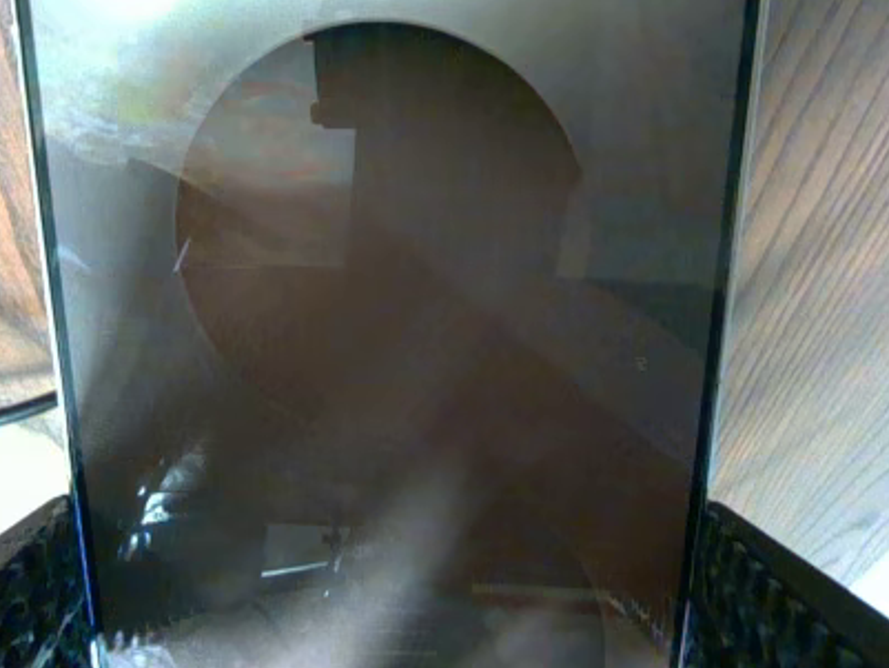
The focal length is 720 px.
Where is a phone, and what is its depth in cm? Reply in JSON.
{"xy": [389, 94], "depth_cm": 7.3}
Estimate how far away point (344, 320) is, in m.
0.080
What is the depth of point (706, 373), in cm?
8.2
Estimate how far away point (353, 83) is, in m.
0.073
